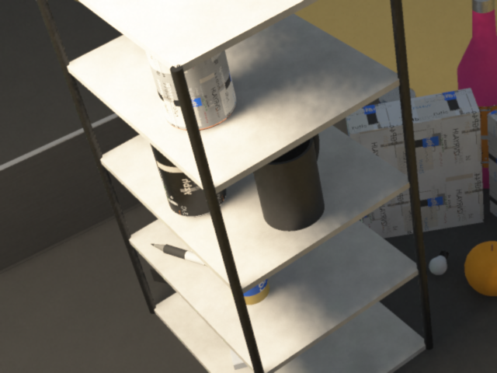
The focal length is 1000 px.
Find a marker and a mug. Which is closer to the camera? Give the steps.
Marker: pixel (178, 252), depth ≈ 124.2 cm
Mug: pixel (292, 188), depth ≈ 101.2 cm
Depths: 101.2 < 124.2
Closer: mug
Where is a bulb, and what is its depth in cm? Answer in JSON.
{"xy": [439, 263], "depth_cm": 133.0}
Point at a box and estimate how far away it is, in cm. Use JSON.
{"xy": [436, 160], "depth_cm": 132.7}
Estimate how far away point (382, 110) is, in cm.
131.6
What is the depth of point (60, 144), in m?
1.370
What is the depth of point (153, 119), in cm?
101.1
